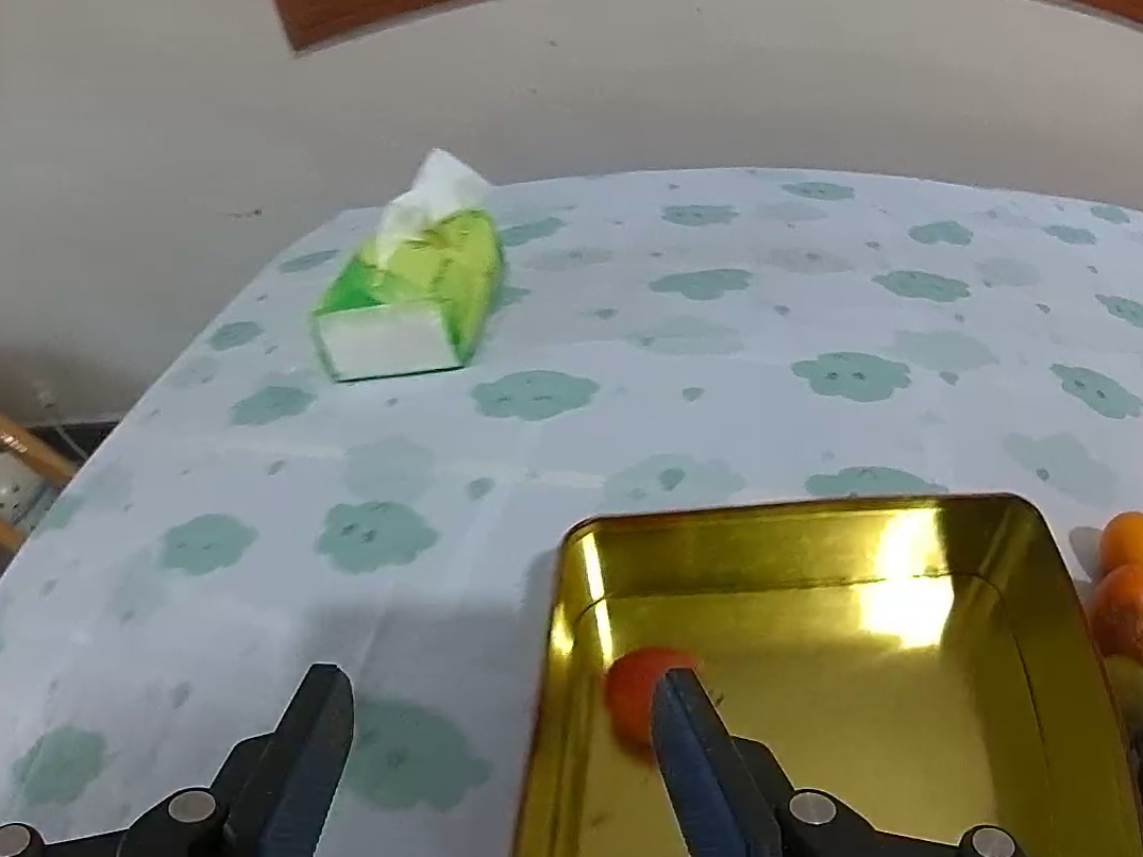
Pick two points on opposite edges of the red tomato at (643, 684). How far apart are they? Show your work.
Physical span ≈ 3.2 cm
Edge pixels: (615, 733), (666, 647)
Span in pixels = √((666 − 615)² + (733 − 647)²) = 100 px
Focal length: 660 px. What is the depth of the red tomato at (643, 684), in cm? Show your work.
Depth = focal length × physical span / span in pixels = 660 × 3.2 / 100 = 21.1 cm
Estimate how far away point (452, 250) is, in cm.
40.2
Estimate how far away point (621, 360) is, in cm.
36.1
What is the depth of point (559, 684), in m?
0.192
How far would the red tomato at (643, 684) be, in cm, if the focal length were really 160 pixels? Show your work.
Depth = focal length × physical span / span in pixels = 160 × 3.2 / 100 = 5.1 cm
